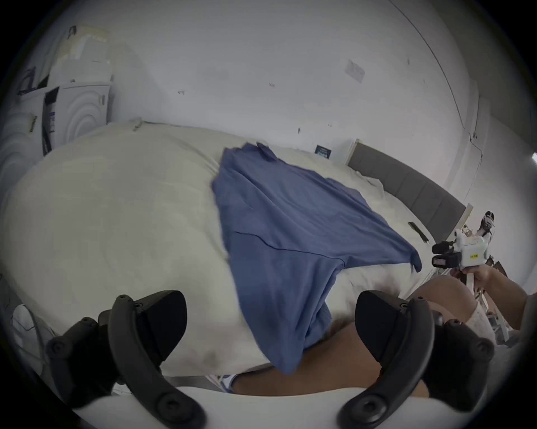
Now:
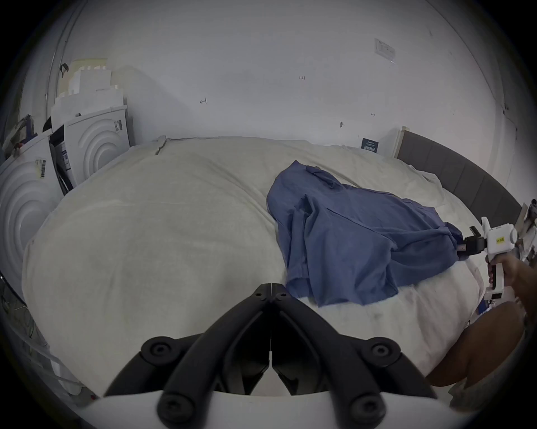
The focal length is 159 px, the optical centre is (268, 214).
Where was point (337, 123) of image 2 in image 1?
[295, 128]
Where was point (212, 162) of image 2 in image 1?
[184, 142]
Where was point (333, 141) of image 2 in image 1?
[289, 144]
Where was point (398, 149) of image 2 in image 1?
[349, 158]
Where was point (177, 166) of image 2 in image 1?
[155, 141]
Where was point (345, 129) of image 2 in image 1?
[302, 135]
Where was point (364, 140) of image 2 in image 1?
[318, 147]
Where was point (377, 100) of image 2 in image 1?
[335, 113]
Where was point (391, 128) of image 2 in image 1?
[345, 139]
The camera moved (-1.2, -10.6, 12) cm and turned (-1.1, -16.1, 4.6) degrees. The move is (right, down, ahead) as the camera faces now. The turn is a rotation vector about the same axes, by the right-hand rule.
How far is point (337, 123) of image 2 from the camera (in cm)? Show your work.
Same point in image 1: (295, 128)
Lens distortion: too large to triangulate
Depth ≈ 97.3 cm
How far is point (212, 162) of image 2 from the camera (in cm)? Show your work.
Same point in image 1: (184, 142)
Lens distortion: too large to triangulate
Depth ≈ 47.5 cm
